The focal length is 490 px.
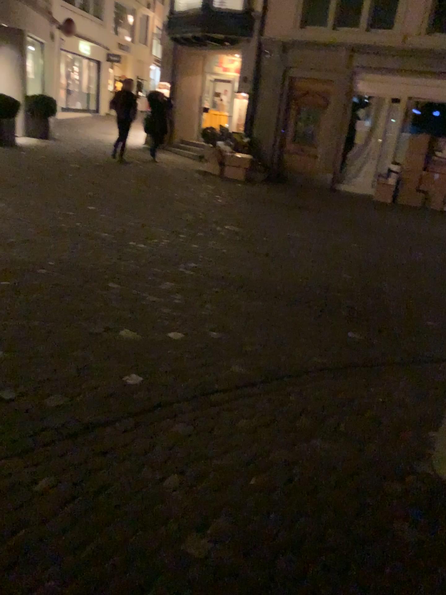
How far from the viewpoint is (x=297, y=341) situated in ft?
11.2

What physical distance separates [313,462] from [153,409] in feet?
2.64

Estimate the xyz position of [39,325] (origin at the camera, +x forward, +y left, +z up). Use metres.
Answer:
(3.07, 1.15, -0.22)

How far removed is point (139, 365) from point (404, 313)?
254 centimetres

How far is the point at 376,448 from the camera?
231 centimetres

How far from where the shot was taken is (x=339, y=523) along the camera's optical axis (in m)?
1.84

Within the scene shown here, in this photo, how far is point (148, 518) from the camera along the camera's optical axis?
1752 millimetres

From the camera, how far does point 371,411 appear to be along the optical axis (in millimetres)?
2643

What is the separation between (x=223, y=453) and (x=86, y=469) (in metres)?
0.58

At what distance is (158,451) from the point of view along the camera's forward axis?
2121mm

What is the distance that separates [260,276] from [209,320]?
1311mm

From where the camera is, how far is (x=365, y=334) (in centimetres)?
371

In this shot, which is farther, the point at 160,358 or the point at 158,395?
the point at 160,358

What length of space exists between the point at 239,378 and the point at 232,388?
119 mm

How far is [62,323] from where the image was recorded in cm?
315

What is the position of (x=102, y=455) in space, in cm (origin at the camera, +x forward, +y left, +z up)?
(205, 50, -69)

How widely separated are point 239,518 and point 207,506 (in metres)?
0.13

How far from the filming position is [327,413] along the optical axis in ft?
8.47

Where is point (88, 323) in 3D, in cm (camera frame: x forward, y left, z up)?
(320, 87, -21)
